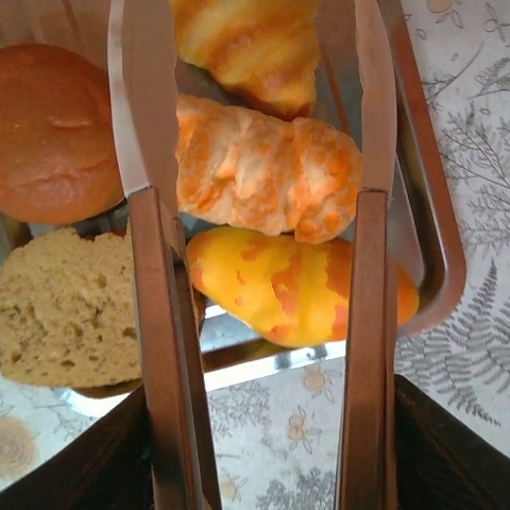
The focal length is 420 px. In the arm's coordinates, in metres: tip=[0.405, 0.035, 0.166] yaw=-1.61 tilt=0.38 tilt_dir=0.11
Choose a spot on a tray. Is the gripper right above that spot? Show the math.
Tray: at (439, 266)
Spot straight below the gripper: (284, 303)
Gap right in the image ≈ 0.086 m
Gap up in the image ≈ 0.014 m
Image right, in the arm's axes = (cos(yaw), sin(yaw)) = (cos(-1.61), sin(-1.61)) = (-0.039, -0.999)
Image up, in the arm's axes = (-sin(yaw), cos(yaw)) = (0.999, -0.039)
Move = gap right × image right + gap up × image up = 0.086 × (-0.039, -0.999) + 0.014 × (0.999, -0.039) = (0.011, -0.086) m
Goal = tip + move = (0.405, 0.035) + (0.011, -0.086) = (0.416, -0.051) m
Length of the move = √(0.011² + (-0.086)²) = 0.087 m
Lined up (within 0.02 m)? 0.087 ≥ 0.02, so no
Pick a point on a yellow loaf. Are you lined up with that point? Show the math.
Yellow loaf: at (295, 287)
Spot straight below the gripper: (284, 303)
Gap right in the image ≈ 0.005 m
Gap up in the image ≈ 0.007 m
Image right, in the arm's axes = (cos(yaw), sin(yaw)) = (cos(-1.61), sin(-1.61)) = (-0.039, -0.999)
Image up, in the arm's axes = (-sin(yaw), cos(yaw)) = (0.999, -0.039)
Move = gap right × image right + gap up × image up = 0.005 × (-0.039, -0.999) + 0.007 × (0.999, -0.039) = (0.007, -0.005) m
Goal = tip + move = (0.405, 0.035) + (0.007, -0.005) = (0.412, 0.030) m
Length of the move = √(0.007² + (-0.005)²) = 0.009 m
Lined up (within 0.02 m)? 0.009 < 0.02, so yes
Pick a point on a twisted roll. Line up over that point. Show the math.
Twisted roll: at (266, 170)
Spot straight below the gripper: (284, 303)
Gap right in the image ≈ -0.009 m
Gap up in the image ≈ 0.064 m
Image right, in the arm's axes = (cos(yaw), sin(yaw)) = (cos(-1.61), sin(-1.61)) = (-0.039, -0.999)
Image up, in the arm's axes = (-sin(yaw), cos(yaw)) = (0.999, -0.039)
Move = gap right × image right + gap up × image up = -0.009 × (-0.039, -0.999) + 0.064 × (0.999, -0.039) = (0.064, 0.006) m
Goal = tip + move = (0.405, 0.035) + (0.064, 0.006) = (0.469, 0.041) m
Length of the move = √(0.064² + 0.006²) = 0.064 m
Lined up already (within 0.02 m)? 0.064 ≥ 0.02, so no
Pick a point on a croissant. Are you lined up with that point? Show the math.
Croissant: at (248, 37)
Spot straight below the gripper: (284, 303)
Gap right in the image ≈ -0.016 m
Gap up in the image ≈ 0.124 m
Image right, in the arm's axes = (cos(yaw), sin(yaw)) = (cos(-1.61), sin(-1.61)) = (-0.039, -0.999)
Image up, in the arm's axes = (-sin(yaw), cos(yaw)) = (0.999, -0.039)
Move = gap right × image right + gap up × image up = -0.016 × (-0.039, -0.999) + 0.124 × (0.999, -0.039) = (0.124, 0.011) m
Goal = tip + move = (0.405, 0.035) + (0.124, 0.011) = (0.529, 0.046) m
Length of the move = √(0.124² + 0.011²) = 0.124 m
Lined up (within 0.02 m)? 0.124 ≥ 0.02, so no
